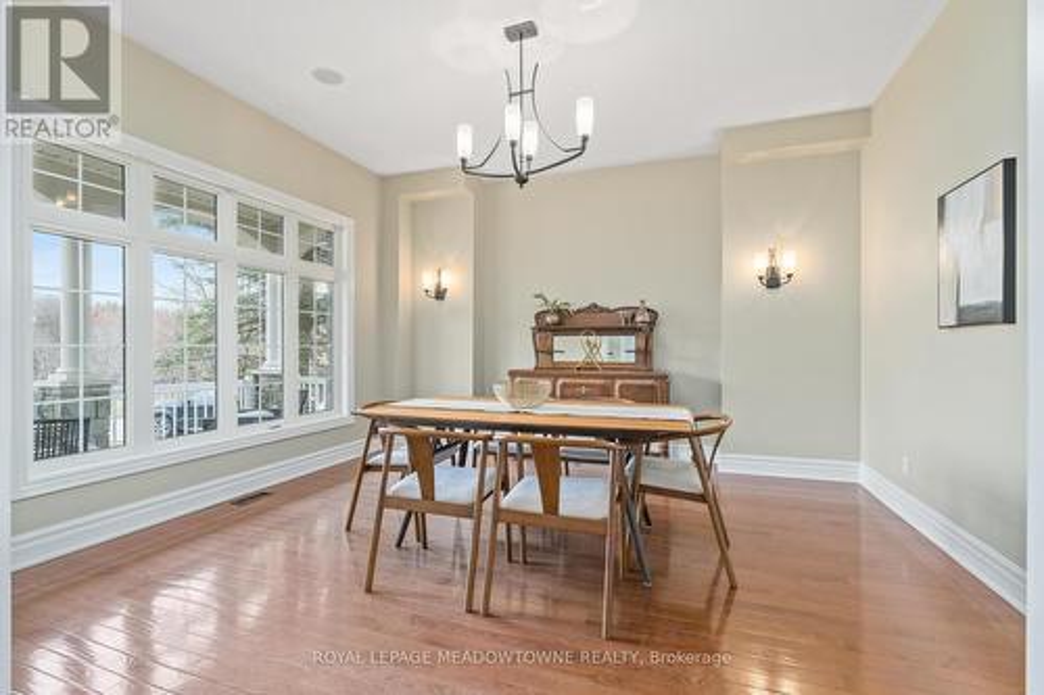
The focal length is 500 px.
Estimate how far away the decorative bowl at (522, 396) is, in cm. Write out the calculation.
Opposite edges: (493, 391), (551, 391)
Physical span ≈ 34.9 cm
Span in the image = 551 - 493 = 58 px
Distance = focal length · physical span / span in the image = 500 · 34.9 / 58 = 300.9 cm
